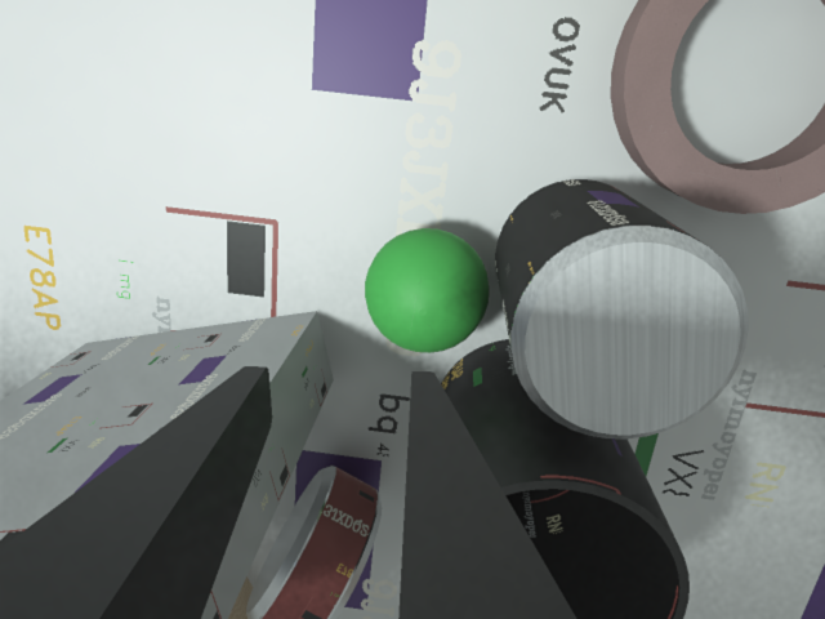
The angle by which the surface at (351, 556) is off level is 50 degrees.
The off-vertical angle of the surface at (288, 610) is 86 degrees.
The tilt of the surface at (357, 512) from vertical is 11 degrees.
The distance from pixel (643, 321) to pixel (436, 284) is 3 inches.
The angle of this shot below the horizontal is 69 degrees.
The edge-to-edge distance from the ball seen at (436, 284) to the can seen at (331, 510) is 3 inches.
